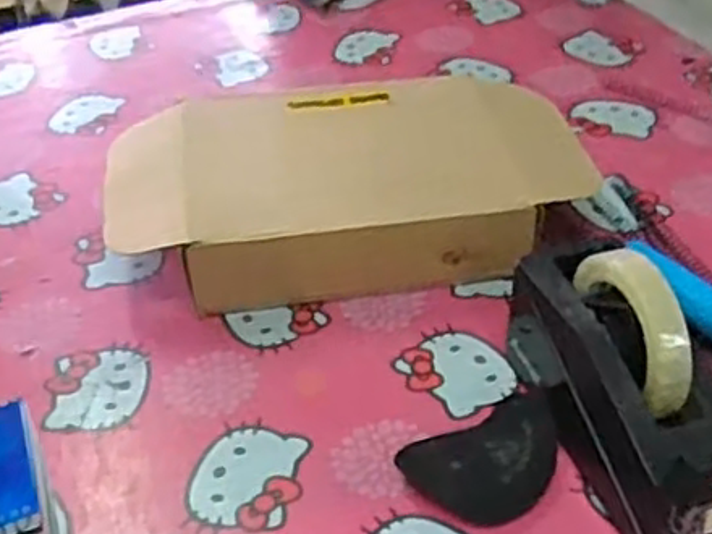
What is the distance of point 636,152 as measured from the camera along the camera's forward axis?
90.4 centimetres

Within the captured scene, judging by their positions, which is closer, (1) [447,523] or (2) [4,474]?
(2) [4,474]

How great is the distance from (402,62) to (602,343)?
22.48 inches

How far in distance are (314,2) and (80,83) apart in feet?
0.995

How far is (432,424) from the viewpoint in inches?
25.60

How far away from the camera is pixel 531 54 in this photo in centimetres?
107.0

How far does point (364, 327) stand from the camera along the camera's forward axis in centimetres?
72.4

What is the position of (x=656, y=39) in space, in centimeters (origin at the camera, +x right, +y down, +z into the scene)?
(33.3, -25.2, 108.0)

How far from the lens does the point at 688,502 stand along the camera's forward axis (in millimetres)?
516

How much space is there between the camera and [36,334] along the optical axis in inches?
28.66

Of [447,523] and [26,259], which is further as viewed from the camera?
[26,259]

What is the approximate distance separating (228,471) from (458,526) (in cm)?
15.2

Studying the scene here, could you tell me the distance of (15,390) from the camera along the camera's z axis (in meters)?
0.679

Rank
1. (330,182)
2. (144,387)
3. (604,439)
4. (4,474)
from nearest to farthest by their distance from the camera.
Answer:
1. (4,474)
2. (604,439)
3. (144,387)
4. (330,182)

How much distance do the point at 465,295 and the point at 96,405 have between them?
29.4cm

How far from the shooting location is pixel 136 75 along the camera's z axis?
1061 millimetres

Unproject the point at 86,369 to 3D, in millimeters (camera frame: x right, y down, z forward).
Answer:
(-199, 76, 701)

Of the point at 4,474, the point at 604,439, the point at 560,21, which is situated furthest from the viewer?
the point at 560,21

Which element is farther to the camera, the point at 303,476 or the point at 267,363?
the point at 267,363

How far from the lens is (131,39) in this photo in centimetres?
112.6

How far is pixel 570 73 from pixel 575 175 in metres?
0.309

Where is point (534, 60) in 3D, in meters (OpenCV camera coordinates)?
(0.196, -0.226, 1.061)

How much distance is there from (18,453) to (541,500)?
12.23 inches
